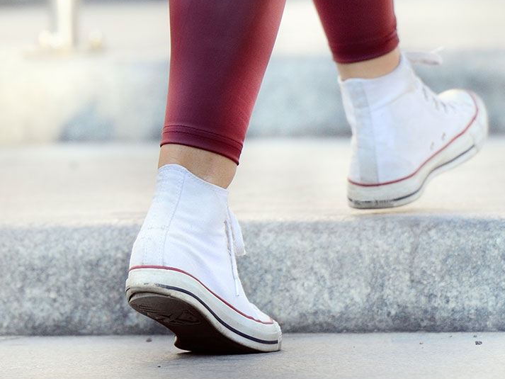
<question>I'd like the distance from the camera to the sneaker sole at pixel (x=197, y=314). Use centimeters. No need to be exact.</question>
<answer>180</answer>
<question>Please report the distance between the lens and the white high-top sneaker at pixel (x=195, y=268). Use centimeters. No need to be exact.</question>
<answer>178</answer>
